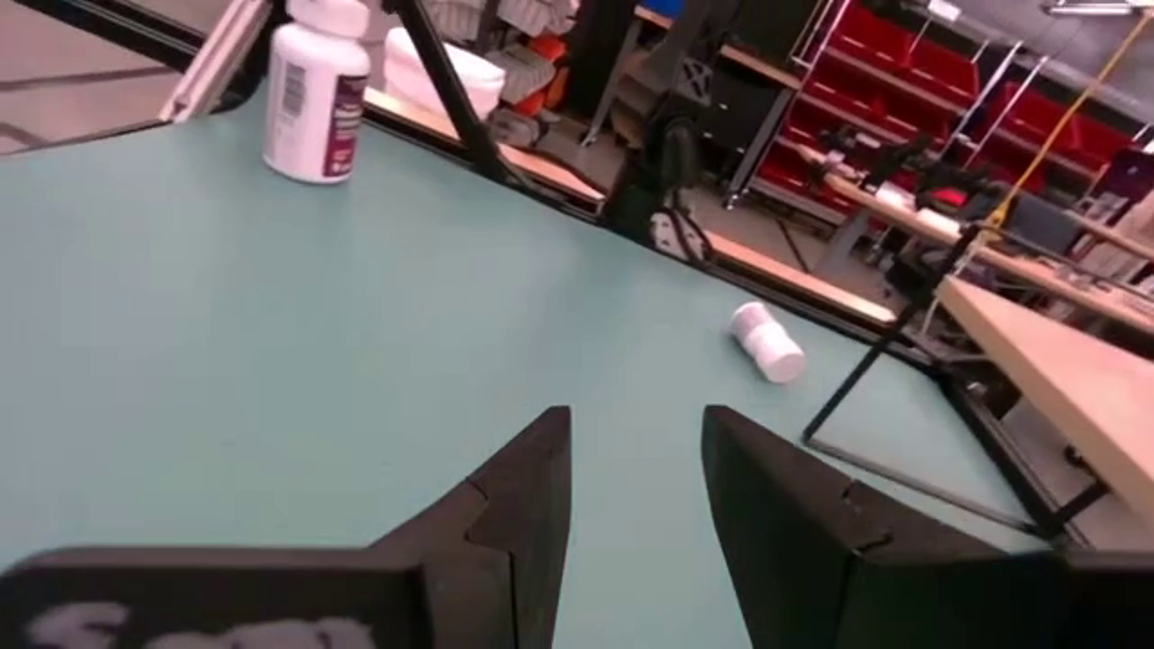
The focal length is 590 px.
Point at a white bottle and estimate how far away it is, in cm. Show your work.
Location: (318, 62)
Edge pixels: (272, 87), (363, 93)
Size in pixels = √((363 - 272)² + (93 - 87)²) = 91 px
Actual size ≈ 6.1 cm
Distance from the camera = focal length × actual size / size in pixels = 590 × 6.1 / 91 = 39.5 cm
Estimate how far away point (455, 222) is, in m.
0.48
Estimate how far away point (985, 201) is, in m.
2.42
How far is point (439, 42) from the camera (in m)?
0.51
